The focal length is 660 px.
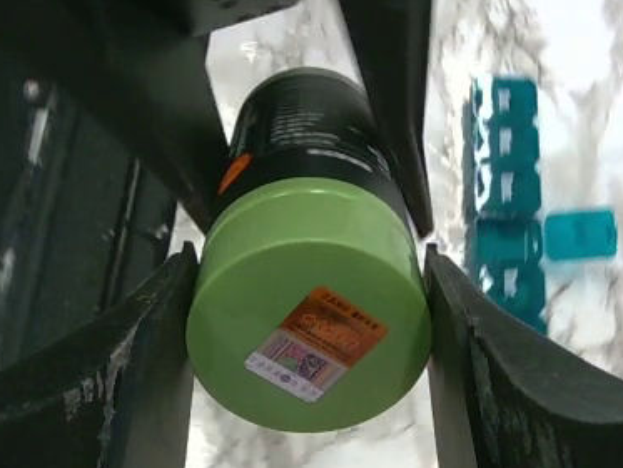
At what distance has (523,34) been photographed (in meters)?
0.42

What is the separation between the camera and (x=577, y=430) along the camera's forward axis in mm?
57

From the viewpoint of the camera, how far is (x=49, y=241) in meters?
0.42

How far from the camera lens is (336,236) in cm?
12.3

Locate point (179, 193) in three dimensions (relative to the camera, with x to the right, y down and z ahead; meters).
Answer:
(-0.036, -0.012, 0.182)

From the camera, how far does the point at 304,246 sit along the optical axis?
12.2 centimetres

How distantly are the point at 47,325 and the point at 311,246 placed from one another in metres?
0.34

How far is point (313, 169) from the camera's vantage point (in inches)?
5.70

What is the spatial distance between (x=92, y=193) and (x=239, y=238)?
1.062ft

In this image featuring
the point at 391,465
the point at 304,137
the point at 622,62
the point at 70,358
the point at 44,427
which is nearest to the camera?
the point at 44,427

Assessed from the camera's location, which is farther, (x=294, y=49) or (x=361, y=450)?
(x=294, y=49)

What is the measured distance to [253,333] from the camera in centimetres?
13.2

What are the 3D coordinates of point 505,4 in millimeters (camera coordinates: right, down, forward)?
(131, -155, 428)

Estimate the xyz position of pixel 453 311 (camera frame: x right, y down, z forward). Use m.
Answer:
(0.025, 0.013, 0.113)

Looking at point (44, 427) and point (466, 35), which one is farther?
point (466, 35)

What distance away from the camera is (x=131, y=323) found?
0.346 feet

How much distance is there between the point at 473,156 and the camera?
0.39 meters

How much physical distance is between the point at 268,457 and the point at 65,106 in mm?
258

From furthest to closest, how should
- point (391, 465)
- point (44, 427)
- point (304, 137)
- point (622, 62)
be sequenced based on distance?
1. point (622, 62)
2. point (391, 465)
3. point (304, 137)
4. point (44, 427)

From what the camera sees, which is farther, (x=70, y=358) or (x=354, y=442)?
(x=354, y=442)

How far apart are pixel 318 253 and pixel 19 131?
0.37m

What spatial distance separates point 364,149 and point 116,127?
0.207 feet

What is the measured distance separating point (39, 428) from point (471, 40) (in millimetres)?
408
